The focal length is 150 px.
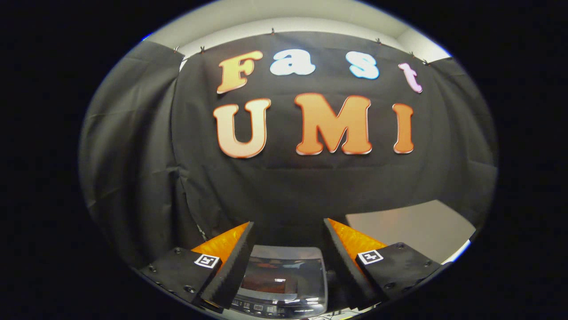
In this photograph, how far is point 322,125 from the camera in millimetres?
656

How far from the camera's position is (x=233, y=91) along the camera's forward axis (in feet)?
2.24

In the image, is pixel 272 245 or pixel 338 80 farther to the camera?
pixel 272 245

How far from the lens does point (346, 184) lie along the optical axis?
28.12 inches

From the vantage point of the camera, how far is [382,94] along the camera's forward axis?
0.59 m

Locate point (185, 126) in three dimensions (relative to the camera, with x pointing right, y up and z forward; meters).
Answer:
(-0.651, 0.284, 0.726)

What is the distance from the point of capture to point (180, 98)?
0.67 meters

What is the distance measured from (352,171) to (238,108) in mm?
709

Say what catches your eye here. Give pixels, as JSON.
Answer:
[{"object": "small top-loading washing machine", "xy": [284, 280]}]

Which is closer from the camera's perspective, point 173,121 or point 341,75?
point 341,75

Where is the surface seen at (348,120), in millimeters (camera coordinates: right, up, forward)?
(294, 255, 635)

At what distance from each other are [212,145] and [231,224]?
0.63 m

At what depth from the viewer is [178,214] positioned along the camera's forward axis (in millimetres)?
702

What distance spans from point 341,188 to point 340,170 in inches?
4.29

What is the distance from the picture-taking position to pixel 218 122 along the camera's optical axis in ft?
2.38

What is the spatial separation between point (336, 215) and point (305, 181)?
0.31 meters

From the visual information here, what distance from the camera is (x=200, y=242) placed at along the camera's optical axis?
2.662 feet
